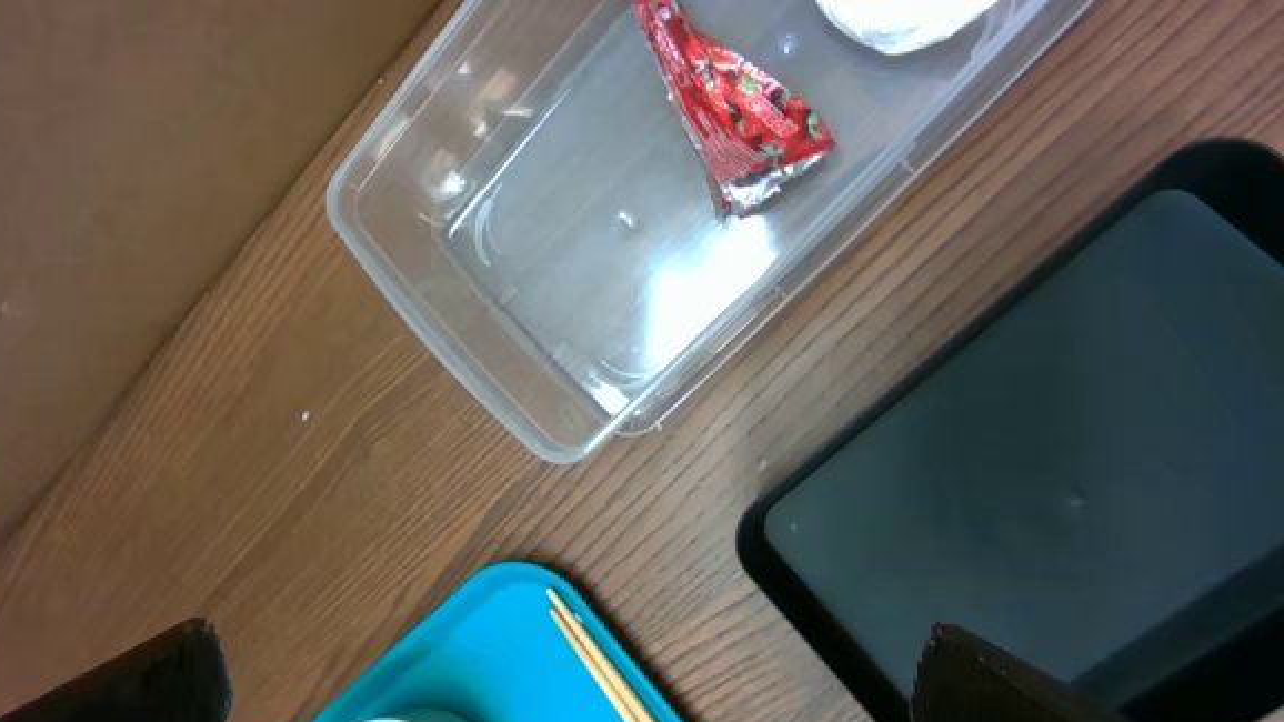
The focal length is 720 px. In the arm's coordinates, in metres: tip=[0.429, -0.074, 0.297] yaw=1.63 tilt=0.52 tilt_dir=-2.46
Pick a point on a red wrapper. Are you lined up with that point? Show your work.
Red wrapper: pixel (736, 101)
Spot straight below the gripper: (751, 453)
Error right in the picture ≈ -0.008 m
Error up in the picture ≈ 0.185 m
Picture right, in the arm's axes = (cos(yaw), sin(yaw)) = (cos(1.63), sin(1.63)) = (-0.059, 0.998)
Picture up, in the arm's axes = (-sin(yaw), cos(yaw)) = (-0.998, -0.059)
Move = error right * picture right + error up * picture up = -0.008 * (-0.059, 0.998) + 0.185 * (-0.998, -0.059) = (-0.184, -0.019) m
Goal = tip + move = (0.429, -0.074) + (-0.184, -0.019) = (0.245, -0.093) m
Length of the move = sqrt((-0.184)^2 + (-0.019)^2) = 0.185 m
Lined up (within 0.02 m)? 0.185 >= 0.02, so no
